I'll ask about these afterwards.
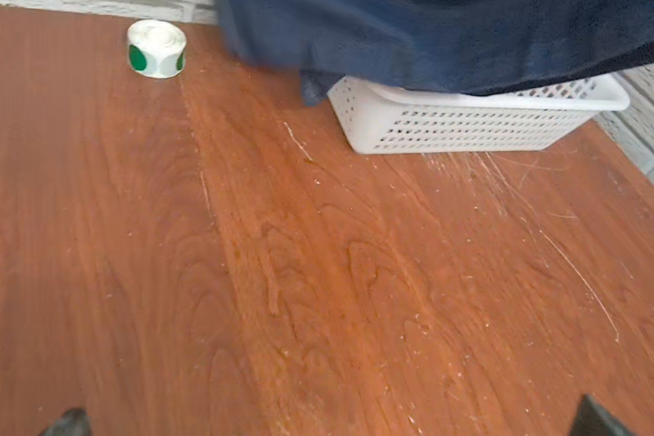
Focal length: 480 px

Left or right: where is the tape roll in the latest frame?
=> Left
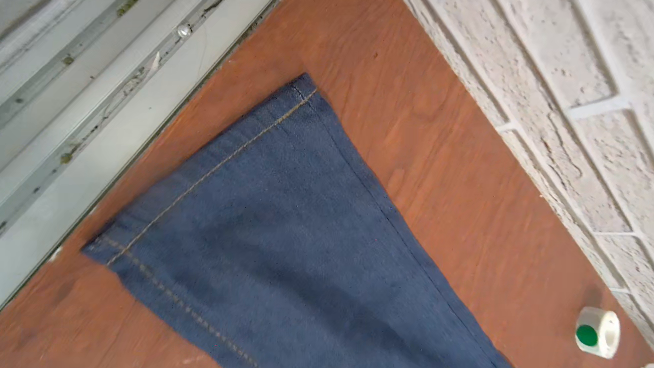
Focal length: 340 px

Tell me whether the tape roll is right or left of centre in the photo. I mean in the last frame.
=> Right
